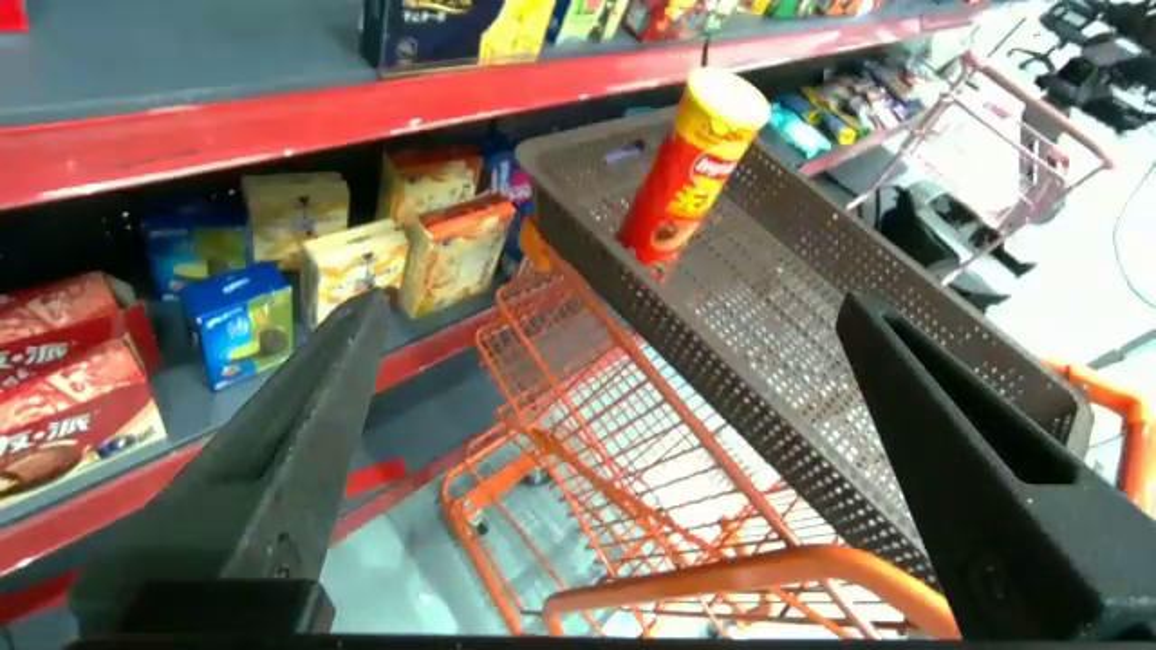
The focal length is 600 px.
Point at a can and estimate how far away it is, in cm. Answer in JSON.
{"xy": [725, 107], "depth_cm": 44.4}
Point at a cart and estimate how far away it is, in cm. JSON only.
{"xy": [985, 147], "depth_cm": 156.9}
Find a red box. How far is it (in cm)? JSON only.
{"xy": [78, 414], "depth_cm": 51.5}
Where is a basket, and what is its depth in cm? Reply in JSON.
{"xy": [736, 318], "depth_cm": 62.2}
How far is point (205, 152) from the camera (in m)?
0.374
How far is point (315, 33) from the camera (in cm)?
43.8
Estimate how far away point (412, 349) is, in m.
0.760
